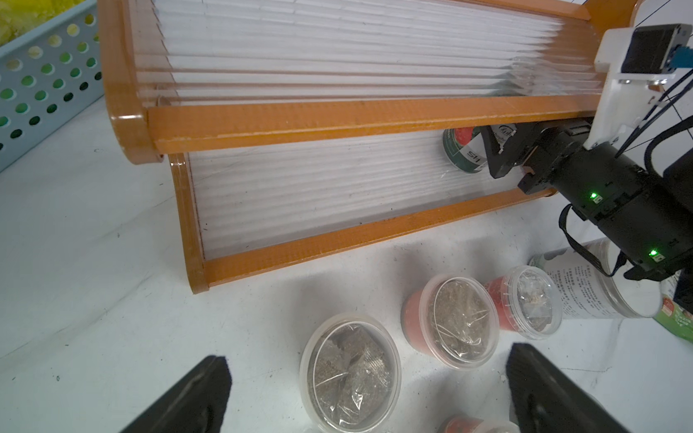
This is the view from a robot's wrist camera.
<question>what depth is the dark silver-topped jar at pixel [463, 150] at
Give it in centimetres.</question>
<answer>~33.8 centimetres</answer>
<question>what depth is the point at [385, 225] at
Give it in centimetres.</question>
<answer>~31.9 centimetres</answer>
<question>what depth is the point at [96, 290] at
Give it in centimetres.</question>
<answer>~22.1 centimetres</answer>
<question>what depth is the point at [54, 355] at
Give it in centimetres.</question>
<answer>~20.4 centimetres</answer>
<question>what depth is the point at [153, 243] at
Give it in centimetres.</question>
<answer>~24.3 centimetres</answer>
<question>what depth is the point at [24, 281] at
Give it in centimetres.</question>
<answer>~20.8 centimetres</answer>
